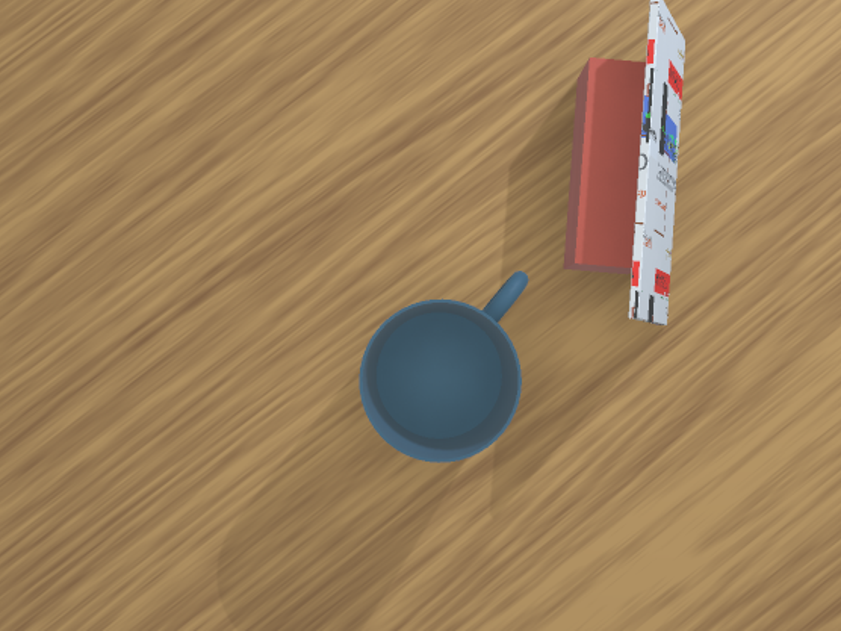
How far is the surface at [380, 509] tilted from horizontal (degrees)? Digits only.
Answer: 0
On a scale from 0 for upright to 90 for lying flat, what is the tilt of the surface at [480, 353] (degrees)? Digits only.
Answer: 90
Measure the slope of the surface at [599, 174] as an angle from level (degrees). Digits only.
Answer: 0
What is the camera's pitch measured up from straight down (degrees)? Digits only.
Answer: 1
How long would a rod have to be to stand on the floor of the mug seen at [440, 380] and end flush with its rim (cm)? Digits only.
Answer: 6.8
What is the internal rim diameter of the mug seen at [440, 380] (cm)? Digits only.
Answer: 8.3
